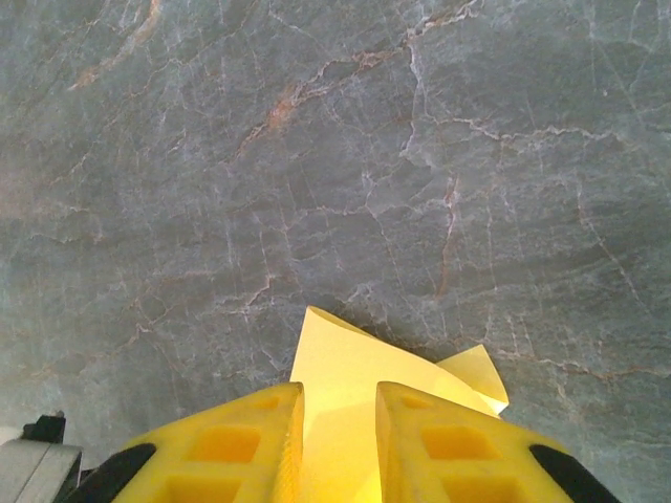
How far is the paper located at (347,362) from me, looking through this camera?

approximately 16.1 centimeters

Can you tell me whether the surface at (440,400) or the surface at (23,304) is closer to the camera?

the surface at (440,400)

The surface at (22,111) — depth?

approximately 30.7 centimeters

What distance is there between the surface at (145,307) and the paper located at (347,362)?

approximately 13.6 centimeters

